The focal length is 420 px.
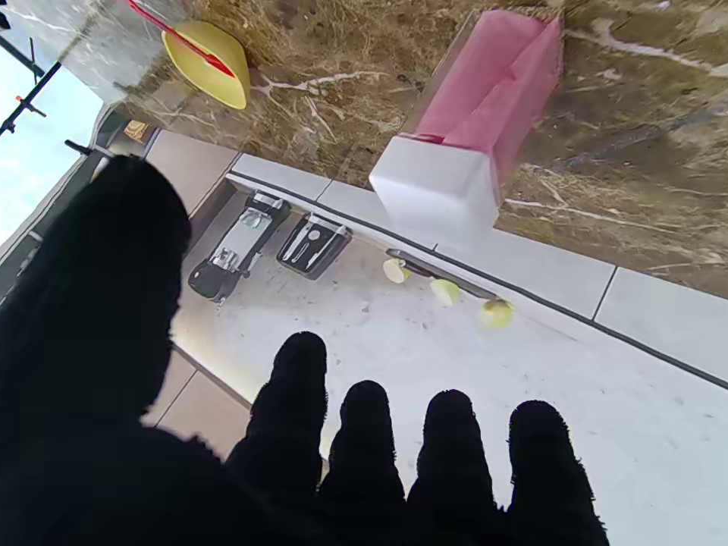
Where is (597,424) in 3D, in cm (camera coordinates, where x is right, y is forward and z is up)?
(27.4, 50.0, -17.9)

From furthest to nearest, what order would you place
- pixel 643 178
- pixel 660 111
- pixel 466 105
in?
1. pixel 643 178
2. pixel 660 111
3. pixel 466 105

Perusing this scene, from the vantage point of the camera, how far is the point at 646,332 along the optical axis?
54.2cm

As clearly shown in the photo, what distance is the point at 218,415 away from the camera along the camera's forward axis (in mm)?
615

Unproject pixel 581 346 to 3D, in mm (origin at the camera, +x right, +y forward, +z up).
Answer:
(279, 549, -96)

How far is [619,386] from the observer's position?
0.52 m

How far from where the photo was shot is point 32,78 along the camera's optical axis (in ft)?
5.50

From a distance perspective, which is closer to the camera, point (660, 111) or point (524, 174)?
point (660, 111)

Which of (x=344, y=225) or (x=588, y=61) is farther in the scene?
(x=344, y=225)

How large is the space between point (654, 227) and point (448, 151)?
10.04 inches

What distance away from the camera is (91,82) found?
786 mm

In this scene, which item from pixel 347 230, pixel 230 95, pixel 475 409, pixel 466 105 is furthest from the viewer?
pixel 347 230

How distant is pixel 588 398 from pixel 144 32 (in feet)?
2.32

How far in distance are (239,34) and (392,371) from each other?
44.5 cm

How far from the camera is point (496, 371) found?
55.3 cm

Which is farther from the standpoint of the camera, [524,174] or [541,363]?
[541,363]

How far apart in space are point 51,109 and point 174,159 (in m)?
1.33

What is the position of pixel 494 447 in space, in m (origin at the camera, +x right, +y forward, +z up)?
(0.157, 0.505, -0.210)

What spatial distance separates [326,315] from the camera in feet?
2.13

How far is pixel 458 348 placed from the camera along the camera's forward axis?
0.58 metres

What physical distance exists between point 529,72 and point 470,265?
16.58 inches

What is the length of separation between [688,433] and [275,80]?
0.61 meters

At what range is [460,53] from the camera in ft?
0.83
